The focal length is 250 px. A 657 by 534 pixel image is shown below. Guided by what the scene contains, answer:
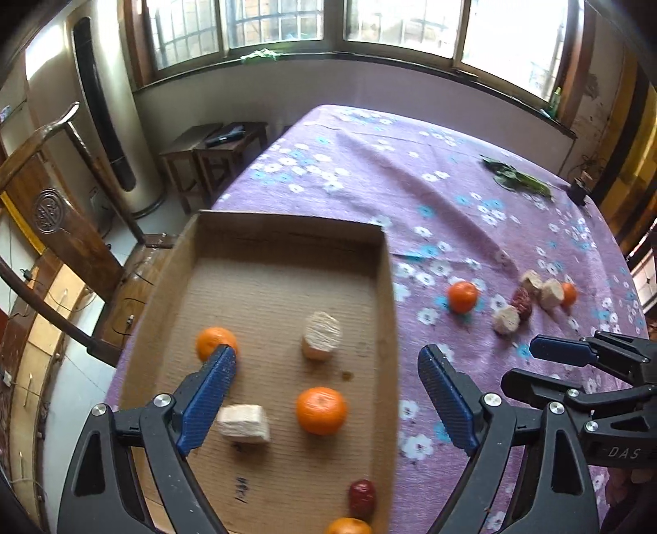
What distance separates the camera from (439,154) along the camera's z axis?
0.438m

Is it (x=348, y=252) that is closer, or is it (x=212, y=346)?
(x=212, y=346)

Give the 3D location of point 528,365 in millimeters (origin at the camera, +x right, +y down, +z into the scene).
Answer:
(217, 96, 197)

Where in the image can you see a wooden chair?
(62, 197)

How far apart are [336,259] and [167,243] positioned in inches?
24.55

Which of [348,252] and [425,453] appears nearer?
[425,453]

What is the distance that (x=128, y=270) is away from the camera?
1.869ft

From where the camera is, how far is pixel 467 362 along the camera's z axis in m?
0.207

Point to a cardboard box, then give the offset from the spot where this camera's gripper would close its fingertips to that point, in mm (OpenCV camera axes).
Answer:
(288, 229), offset (-42, -84, 128)

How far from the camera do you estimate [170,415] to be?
0.062m

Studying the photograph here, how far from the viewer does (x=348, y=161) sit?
15.60 inches

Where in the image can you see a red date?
[362, 493]

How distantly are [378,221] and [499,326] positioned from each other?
193mm

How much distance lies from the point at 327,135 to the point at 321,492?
54.1 cm

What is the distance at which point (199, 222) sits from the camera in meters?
0.247

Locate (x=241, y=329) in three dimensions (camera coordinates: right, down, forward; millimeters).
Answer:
(-77, 47, 213)

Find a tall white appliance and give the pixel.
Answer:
(106, 106)

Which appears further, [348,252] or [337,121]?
[337,121]

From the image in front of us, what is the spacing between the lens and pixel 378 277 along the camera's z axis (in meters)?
0.250

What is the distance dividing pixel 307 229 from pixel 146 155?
1767 mm

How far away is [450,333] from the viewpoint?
0.225 meters
